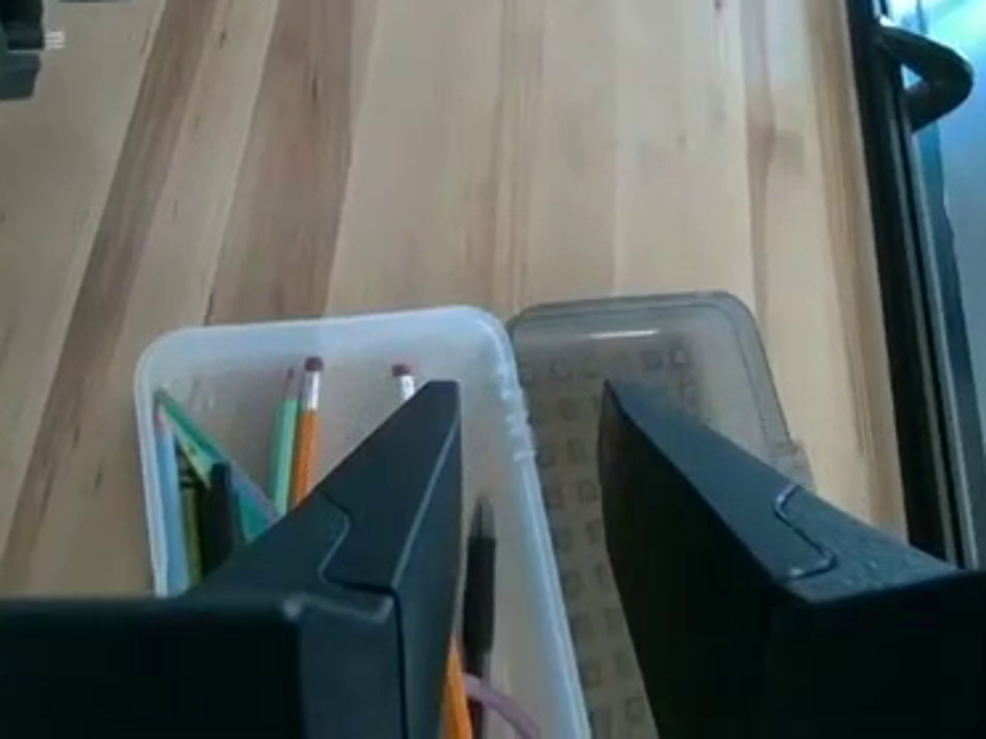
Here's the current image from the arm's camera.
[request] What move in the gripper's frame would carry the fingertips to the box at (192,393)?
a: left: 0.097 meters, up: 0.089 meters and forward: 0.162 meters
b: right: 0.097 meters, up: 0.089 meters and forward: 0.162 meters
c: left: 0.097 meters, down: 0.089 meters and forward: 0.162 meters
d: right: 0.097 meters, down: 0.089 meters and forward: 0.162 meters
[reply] c
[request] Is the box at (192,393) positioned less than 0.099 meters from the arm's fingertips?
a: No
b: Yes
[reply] a
